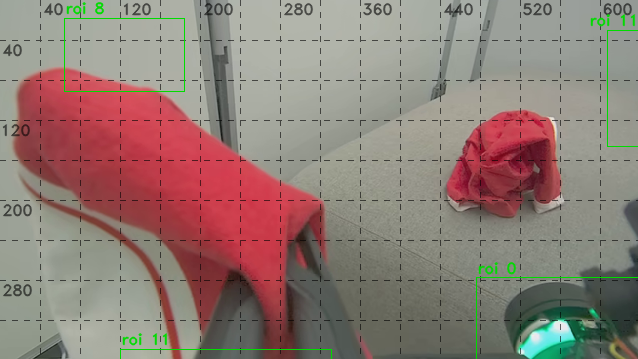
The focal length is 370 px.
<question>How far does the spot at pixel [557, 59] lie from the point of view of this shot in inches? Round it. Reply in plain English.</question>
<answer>It's about 51 in away.</answer>
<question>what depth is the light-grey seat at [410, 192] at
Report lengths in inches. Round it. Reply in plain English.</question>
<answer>21 in or so.</answer>
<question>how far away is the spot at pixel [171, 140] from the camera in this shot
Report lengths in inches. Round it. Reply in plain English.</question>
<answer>Maybe 3 in.</answer>
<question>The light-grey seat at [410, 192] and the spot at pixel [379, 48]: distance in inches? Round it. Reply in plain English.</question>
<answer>Around 29 in.</answer>
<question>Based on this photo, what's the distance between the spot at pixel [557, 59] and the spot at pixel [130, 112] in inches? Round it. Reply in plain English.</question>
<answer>Looks like 59 in.</answer>
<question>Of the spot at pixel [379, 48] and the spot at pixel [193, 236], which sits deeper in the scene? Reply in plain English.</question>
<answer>Farther: the spot at pixel [379, 48]</answer>
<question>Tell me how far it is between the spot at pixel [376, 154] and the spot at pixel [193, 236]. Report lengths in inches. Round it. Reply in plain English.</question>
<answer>Estimated: 23 in.</answer>
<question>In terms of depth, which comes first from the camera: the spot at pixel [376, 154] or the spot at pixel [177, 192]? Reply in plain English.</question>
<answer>The spot at pixel [177, 192] is nearer.</answer>
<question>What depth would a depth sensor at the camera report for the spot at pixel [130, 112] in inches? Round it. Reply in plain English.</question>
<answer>Maybe 3 in.</answer>
